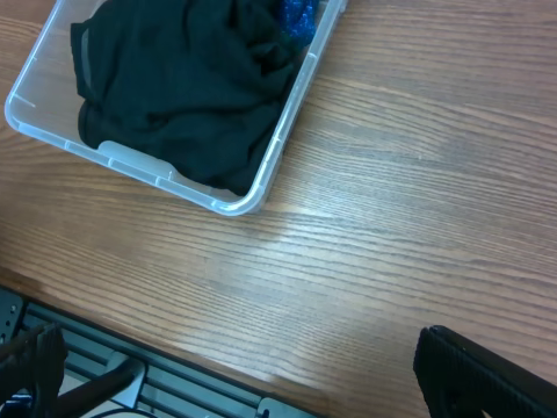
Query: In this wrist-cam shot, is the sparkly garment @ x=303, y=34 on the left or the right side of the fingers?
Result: right
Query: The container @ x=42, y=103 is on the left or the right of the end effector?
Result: left
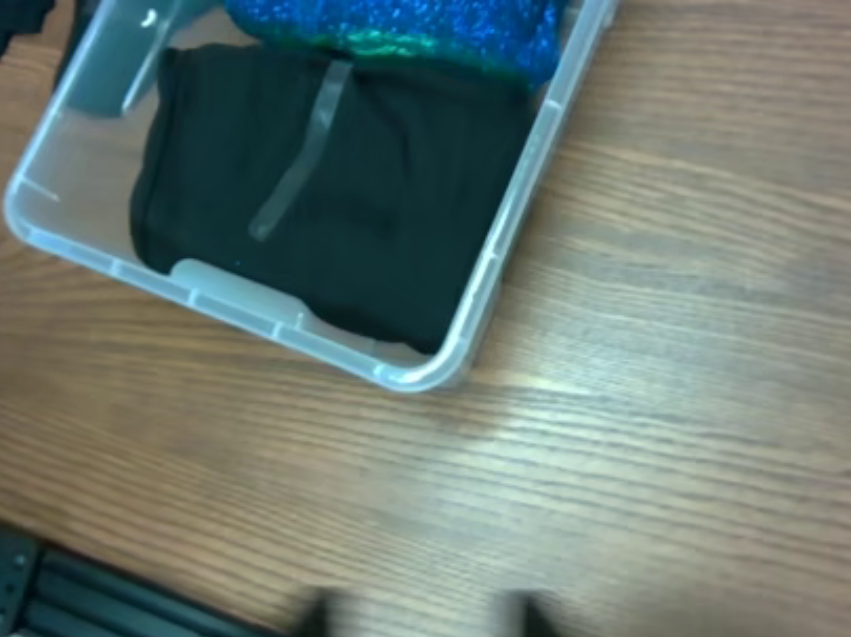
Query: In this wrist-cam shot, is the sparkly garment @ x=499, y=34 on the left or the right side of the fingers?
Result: right
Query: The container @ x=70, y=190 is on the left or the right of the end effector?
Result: left
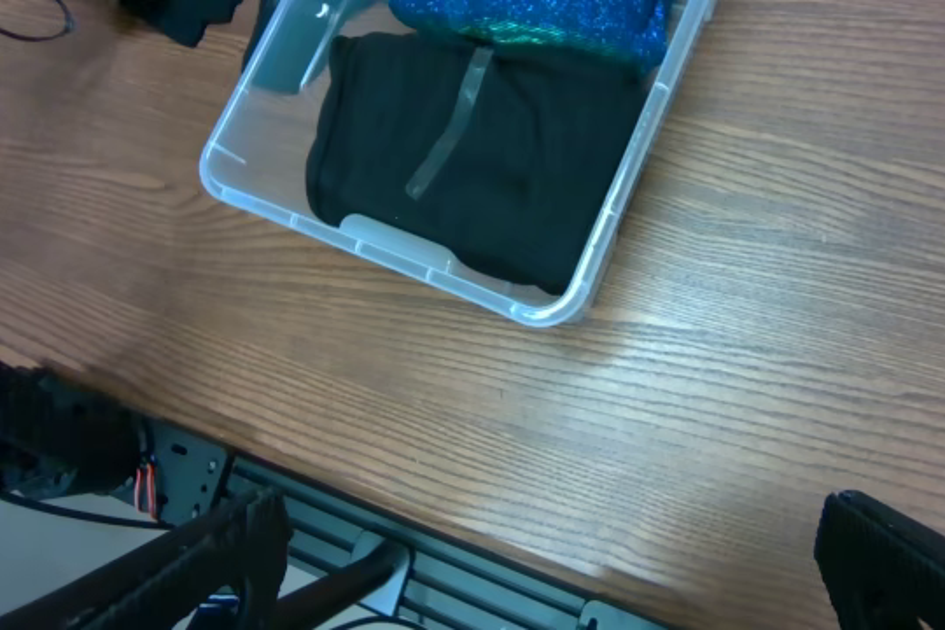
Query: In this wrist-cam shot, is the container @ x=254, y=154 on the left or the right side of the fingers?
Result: left
